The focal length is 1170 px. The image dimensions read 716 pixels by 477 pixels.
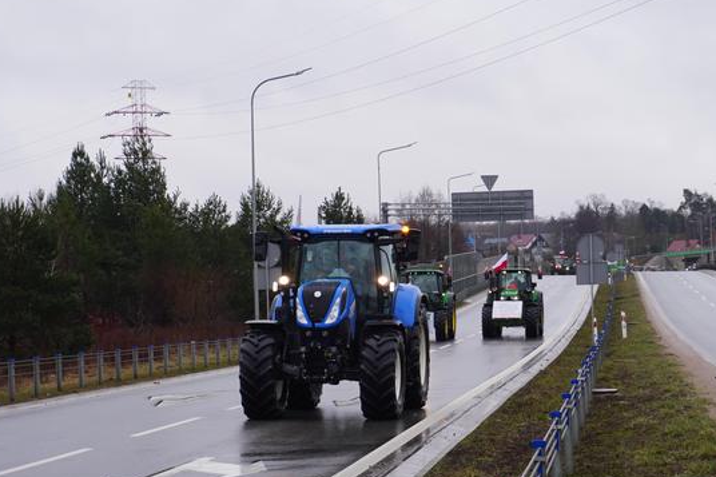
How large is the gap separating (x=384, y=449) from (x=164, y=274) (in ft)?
195

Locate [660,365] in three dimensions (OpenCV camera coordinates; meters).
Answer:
(7.08, 2.97, 27.39)

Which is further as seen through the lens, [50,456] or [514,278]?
[514,278]

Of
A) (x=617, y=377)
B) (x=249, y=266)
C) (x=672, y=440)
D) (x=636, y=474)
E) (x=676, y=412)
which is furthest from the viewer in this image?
(x=249, y=266)

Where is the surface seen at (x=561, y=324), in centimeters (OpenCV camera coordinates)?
(977, 410, 5616)

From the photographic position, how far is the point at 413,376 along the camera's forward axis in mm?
19123

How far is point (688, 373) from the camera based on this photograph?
25.1 meters

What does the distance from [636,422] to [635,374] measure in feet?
30.5

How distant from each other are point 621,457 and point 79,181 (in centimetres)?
6863

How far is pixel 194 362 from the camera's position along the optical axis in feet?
122

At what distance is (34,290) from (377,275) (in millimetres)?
39665

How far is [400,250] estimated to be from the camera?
63.1 feet

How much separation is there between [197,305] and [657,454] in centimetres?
6182

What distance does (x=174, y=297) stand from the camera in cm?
7249

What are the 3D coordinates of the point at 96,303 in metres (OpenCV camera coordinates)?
(-16.59, 4.16, 74.51)

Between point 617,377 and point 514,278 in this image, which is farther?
point 514,278

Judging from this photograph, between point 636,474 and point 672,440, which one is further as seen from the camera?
point 672,440

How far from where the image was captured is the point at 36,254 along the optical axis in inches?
2183

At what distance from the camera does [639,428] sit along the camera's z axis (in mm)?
15757

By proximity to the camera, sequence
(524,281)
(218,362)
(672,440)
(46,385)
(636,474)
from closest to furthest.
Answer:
(636,474) → (672,440) → (46,385) → (218,362) → (524,281)

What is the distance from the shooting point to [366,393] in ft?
56.8

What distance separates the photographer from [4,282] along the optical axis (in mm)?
54814

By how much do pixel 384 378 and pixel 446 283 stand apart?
2305 centimetres
